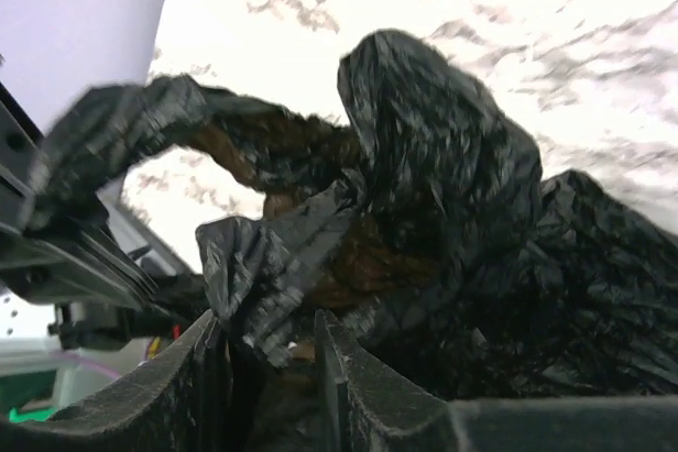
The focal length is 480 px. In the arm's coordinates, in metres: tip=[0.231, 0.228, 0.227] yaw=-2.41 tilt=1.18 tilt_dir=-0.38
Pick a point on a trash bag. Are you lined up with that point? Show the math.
Trash bag: pixel (531, 327)
Going straight down, the gripper lands at: (535, 310)
Offset right in the image ≈ 0.025 m
Offset up in the image ≈ -0.006 m
Image right, in the arm's axes = (cos(yaw), sin(yaw)) = (cos(-2.41), sin(-2.41)) = (-0.744, -0.668)
Image up, in the arm's axes = (-sin(yaw), cos(yaw)) = (0.668, -0.744)
Move = offset right × image right + offset up × image up = 0.025 × (-0.744, -0.668) + (-0.006) × (0.668, -0.744) = (-0.023, -0.012) m
Goal = tip + move = (0.231, 0.228) + (-0.023, -0.012) = (0.208, 0.216) m
Distance to move = √((-0.023)² + (-0.012)²) = 0.026 m
Lined up (within 0.02 m)? 0.026 ≥ 0.02, so no
